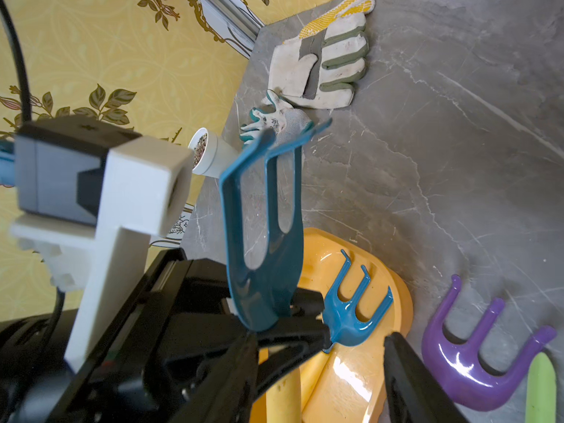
the white glove at (290,122) forward offset from the gripper tips along the tool axis (inches): 15.1
the white glove at (290,122) side relative to gripper (left/right): left
required vertical end effector shift to the white glove at (290,122), wrist frame (inches): up 0.5
